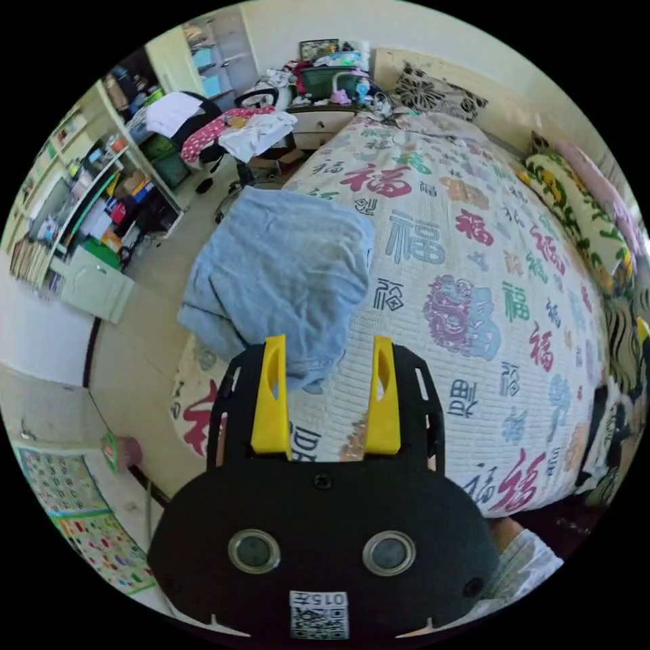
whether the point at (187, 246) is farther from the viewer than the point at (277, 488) yes
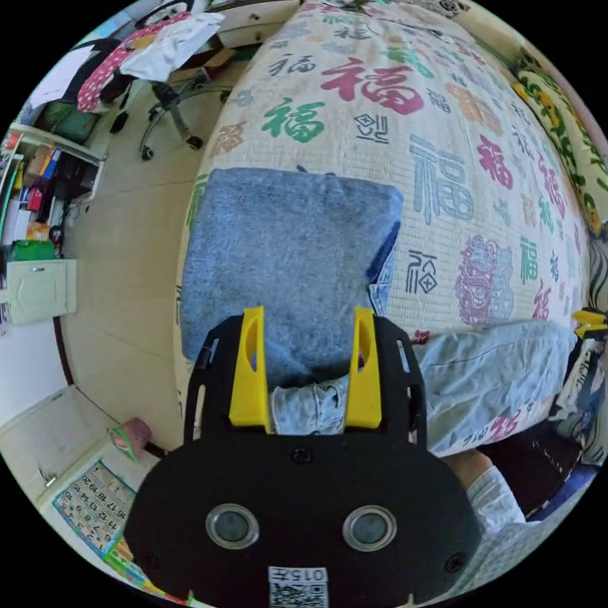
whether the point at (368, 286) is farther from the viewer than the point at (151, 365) no
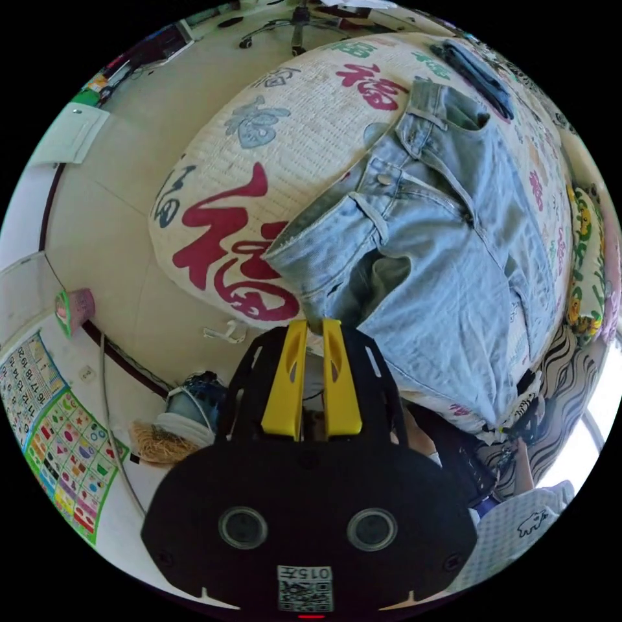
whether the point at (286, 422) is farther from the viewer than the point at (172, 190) no
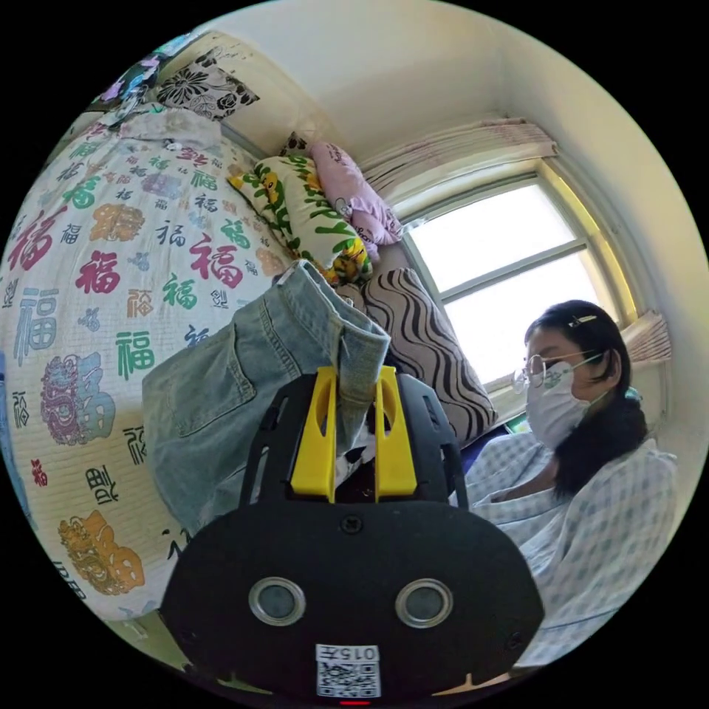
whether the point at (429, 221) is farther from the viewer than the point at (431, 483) yes
